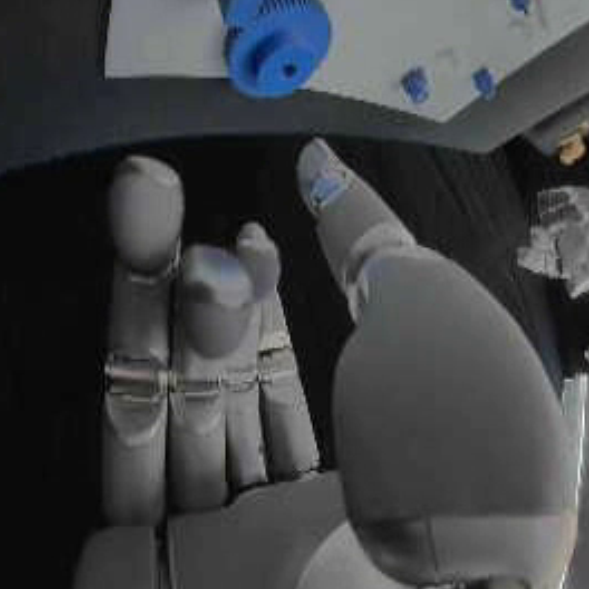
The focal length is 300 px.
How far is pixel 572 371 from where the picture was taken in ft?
6.06

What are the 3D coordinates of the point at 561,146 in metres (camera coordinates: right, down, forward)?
(1.603, -0.745, 1.289)

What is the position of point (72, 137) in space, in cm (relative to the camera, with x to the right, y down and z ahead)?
(-13.6, -7.6, 14.7)

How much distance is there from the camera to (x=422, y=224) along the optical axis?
1005 millimetres

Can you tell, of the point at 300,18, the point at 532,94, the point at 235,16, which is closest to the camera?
the point at 235,16

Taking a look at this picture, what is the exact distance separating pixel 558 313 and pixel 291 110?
302.1cm

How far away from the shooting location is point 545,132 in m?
1.01

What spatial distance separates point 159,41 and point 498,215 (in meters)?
1.97

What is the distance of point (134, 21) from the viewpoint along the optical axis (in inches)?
4.08

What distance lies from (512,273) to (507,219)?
0.36 meters

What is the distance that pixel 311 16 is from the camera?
129 mm

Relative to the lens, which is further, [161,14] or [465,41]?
[465,41]

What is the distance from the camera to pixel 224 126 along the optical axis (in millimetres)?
216

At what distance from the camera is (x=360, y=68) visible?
0.653 ft

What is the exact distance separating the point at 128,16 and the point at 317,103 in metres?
0.17

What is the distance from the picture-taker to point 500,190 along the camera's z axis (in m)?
1.70

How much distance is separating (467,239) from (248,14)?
137.4 cm

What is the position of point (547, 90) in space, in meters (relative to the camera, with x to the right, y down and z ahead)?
(0.414, -0.279, 0.344)

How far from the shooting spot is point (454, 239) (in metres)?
1.13

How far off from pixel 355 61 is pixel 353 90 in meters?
0.04

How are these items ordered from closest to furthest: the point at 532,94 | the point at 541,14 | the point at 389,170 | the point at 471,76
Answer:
the point at 541,14
the point at 471,76
the point at 532,94
the point at 389,170

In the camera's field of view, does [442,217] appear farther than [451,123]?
Yes

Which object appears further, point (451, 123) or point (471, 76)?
point (451, 123)
